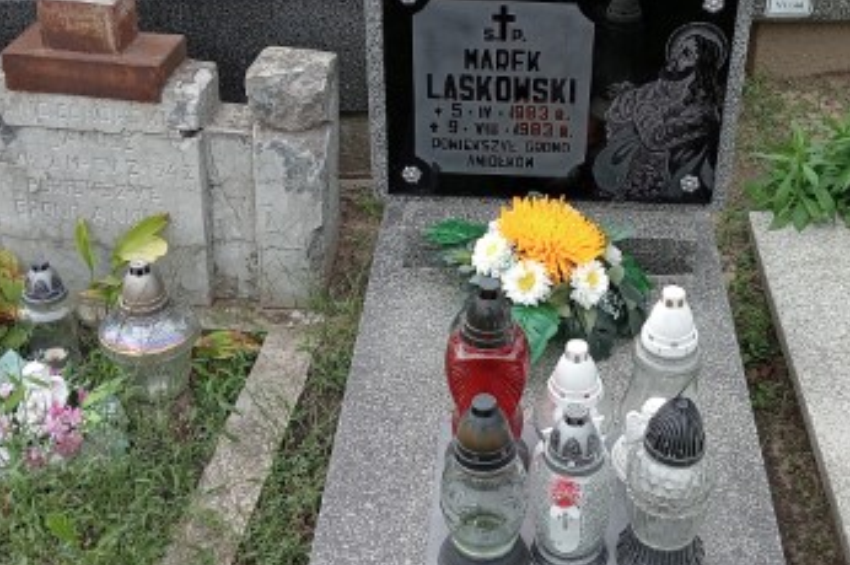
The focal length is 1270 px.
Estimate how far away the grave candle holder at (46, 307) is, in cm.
214.0
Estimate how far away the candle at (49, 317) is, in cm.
214.0
